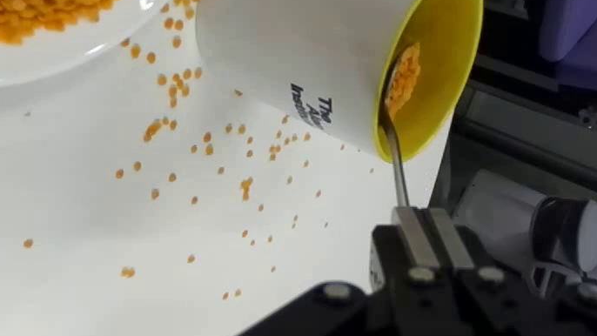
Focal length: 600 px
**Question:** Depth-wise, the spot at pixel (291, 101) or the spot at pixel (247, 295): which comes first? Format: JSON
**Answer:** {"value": "spot at pixel (291, 101)"}

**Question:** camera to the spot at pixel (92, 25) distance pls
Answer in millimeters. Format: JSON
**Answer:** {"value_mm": 200}

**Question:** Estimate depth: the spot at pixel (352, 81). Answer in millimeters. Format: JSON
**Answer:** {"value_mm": 213}

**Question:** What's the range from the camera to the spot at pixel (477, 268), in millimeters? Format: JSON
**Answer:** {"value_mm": 133}

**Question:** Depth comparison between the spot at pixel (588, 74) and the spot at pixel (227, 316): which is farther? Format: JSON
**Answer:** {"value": "spot at pixel (588, 74)"}

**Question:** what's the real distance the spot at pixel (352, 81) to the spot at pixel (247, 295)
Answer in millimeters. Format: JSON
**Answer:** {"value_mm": 216}

